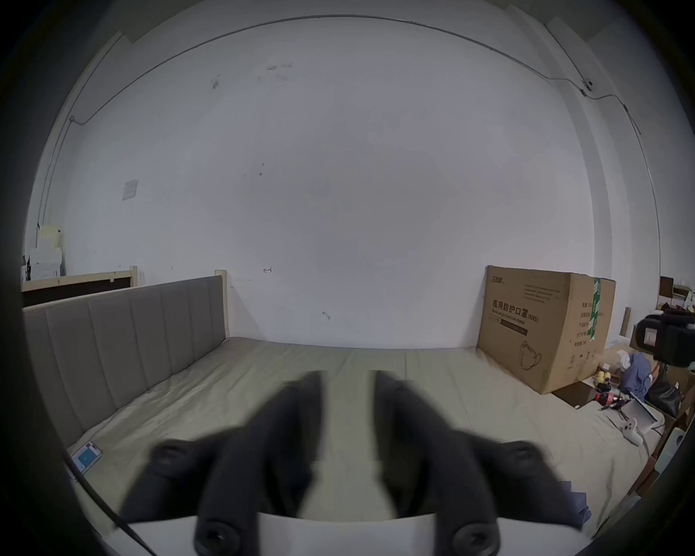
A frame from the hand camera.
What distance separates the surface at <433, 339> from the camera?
115.6 cm
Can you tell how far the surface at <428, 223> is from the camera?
110.2 cm
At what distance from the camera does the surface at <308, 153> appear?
106.9 cm
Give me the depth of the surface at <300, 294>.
113.8 cm
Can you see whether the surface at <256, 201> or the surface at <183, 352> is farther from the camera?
the surface at <256, 201>
